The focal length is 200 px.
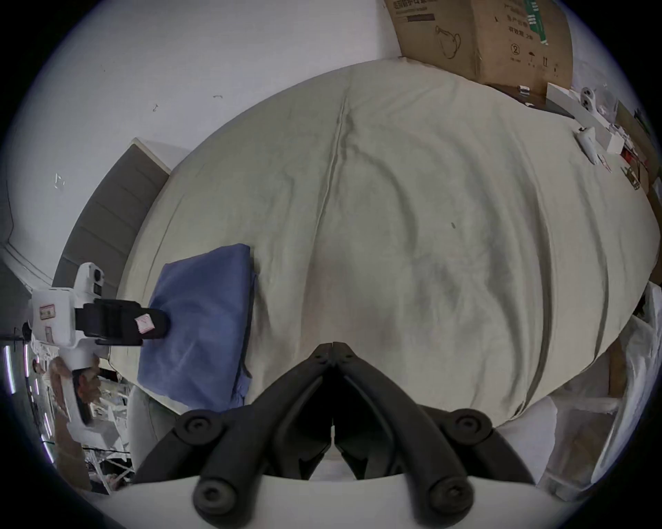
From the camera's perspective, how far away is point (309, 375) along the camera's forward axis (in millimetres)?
72

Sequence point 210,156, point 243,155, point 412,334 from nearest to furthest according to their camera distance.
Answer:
point 412,334 < point 243,155 < point 210,156

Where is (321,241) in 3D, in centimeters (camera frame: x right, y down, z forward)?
(-0.9, -2.3, 19.3)

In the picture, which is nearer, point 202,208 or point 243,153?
point 202,208

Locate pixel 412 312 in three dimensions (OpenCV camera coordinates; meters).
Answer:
(0.062, 0.036, 0.137)

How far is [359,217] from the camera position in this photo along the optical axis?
0.190 meters

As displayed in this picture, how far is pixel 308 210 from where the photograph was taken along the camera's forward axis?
0.219 m

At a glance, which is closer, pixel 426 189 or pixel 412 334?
pixel 412 334

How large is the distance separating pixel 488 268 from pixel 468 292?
0.096ft

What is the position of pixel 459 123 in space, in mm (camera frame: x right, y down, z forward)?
(197, -217, 204)

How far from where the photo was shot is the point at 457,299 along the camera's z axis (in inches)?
5.02

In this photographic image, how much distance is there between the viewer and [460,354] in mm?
112

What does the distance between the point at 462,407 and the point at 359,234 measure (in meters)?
0.171

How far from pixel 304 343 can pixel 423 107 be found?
1.313 feet

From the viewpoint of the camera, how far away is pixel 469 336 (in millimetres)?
113

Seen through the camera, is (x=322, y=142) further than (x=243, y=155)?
No

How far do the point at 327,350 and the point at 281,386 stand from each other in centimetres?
3.4

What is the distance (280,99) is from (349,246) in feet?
2.484

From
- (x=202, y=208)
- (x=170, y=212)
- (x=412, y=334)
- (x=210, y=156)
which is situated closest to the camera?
(x=412, y=334)

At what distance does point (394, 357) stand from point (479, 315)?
7.2 cm

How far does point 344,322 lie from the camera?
153mm

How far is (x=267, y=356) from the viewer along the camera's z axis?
162 millimetres

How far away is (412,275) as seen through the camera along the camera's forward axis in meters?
0.149
